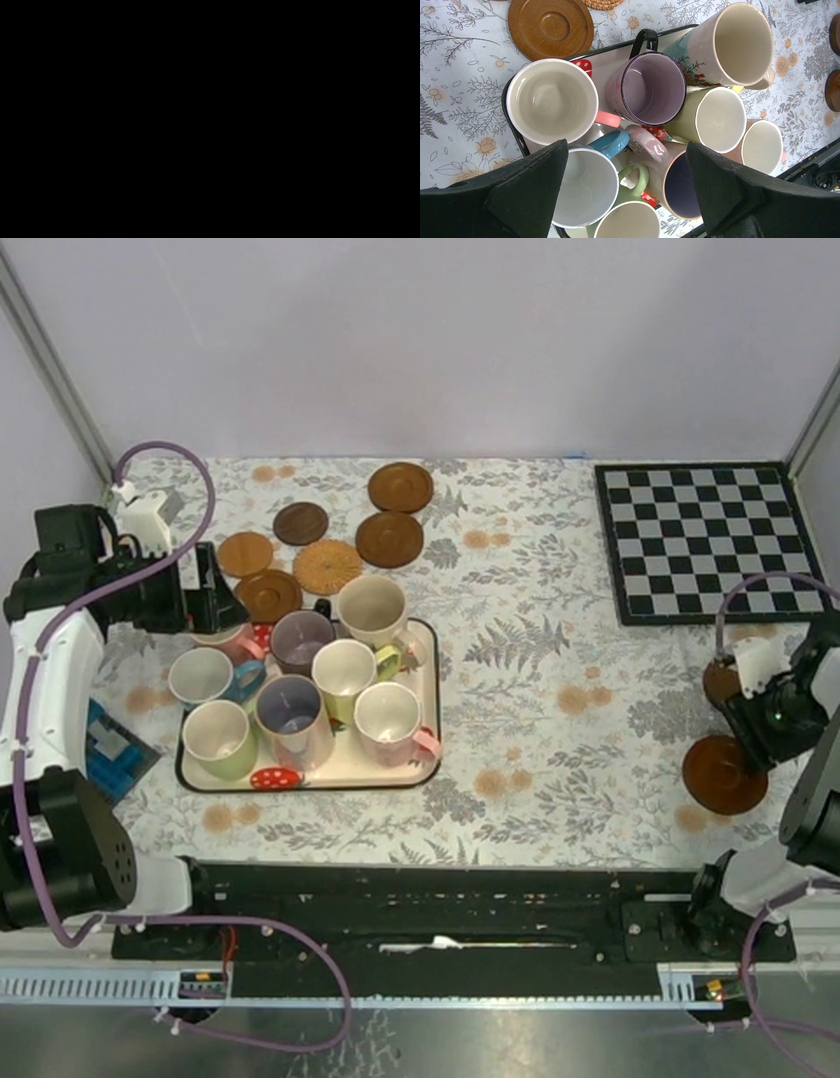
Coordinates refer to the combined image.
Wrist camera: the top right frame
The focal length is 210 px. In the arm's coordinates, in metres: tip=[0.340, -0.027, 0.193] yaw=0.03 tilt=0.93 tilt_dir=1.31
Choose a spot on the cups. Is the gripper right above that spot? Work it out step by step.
Cups: pixel (551, 99)
Where the gripper would land: (585, 134)
Offset right in the image ~ -0.049 m
Offset up in the image ~ 0.047 m
Image right, in the arm's axes = (cos(yaw), sin(yaw)) = (cos(0.03), sin(0.03)) = (1.000, 0.030)
Image up, in the arm's axes = (-sin(yaw), cos(yaw)) = (-0.030, 1.000)
Move = offset right * image right + offset up * image up = -0.049 * (1.000, 0.030) + 0.047 * (-0.030, 1.000) = (-0.050, 0.046) m
Goal = tip + move = (0.340, -0.027) + (-0.050, 0.046) = (0.290, 0.019) m
Distance to move = sqrt((-0.050)**2 + 0.046**2) = 0.068 m
Lined up (within 0.02 m)? 0.068 >= 0.02, so no
